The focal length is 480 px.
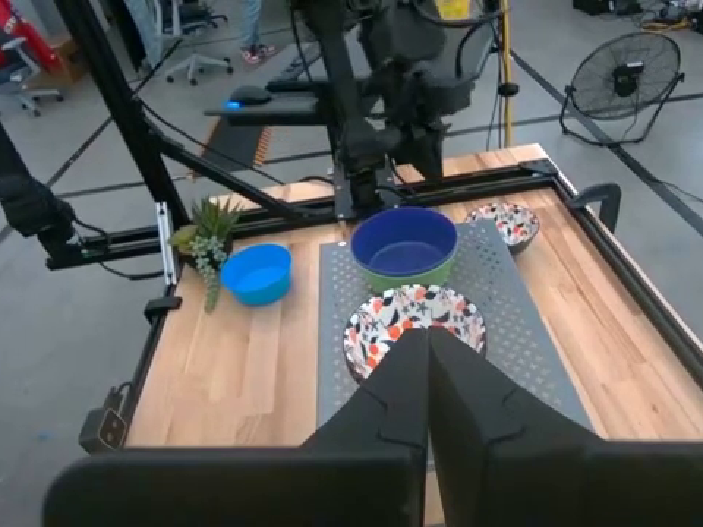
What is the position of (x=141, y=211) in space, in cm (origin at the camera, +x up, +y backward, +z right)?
(30.9, -290.6, -124.3)

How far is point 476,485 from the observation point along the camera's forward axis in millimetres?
66

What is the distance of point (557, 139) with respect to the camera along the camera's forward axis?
278.5 centimetres

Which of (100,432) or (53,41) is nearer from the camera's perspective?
(100,432)

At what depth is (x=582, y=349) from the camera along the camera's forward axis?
0.612 m

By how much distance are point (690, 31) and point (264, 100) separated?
424.9 cm

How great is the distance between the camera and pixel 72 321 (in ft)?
7.395

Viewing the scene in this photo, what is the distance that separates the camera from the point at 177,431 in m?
0.630

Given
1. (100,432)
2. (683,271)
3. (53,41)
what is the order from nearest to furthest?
(100,432) < (683,271) < (53,41)

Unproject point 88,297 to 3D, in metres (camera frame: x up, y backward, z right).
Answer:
(-0.167, -2.372, -1.265)

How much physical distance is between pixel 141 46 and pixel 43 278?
126.88 inches

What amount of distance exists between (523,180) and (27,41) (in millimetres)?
5397

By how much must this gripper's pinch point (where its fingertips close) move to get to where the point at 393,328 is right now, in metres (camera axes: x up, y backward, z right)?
(-0.040, -0.320, 0.021)

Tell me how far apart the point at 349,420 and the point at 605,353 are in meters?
0.639

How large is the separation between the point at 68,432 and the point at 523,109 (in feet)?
10.170

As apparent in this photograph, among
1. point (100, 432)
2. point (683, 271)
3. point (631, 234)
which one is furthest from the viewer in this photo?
point (631, 234)

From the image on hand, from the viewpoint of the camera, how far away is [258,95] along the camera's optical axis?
1.353 meters

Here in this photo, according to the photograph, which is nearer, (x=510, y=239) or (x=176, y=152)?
(x=510, y=239)

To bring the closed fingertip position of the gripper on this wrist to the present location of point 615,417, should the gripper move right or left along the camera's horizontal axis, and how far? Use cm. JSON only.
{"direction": "right", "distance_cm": 29.2}

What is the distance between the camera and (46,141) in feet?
13.501

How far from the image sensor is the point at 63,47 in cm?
496.6

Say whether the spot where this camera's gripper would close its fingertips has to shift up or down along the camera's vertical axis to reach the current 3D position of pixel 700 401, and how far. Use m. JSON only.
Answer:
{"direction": "down", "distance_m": 0.144}

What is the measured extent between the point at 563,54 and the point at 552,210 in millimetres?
3667

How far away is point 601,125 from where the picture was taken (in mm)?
2827

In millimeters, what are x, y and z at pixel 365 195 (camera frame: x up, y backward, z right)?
(128, -895, 28)

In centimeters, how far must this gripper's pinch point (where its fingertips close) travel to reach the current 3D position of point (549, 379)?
35.6

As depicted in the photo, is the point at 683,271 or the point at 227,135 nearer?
the point at 683,271
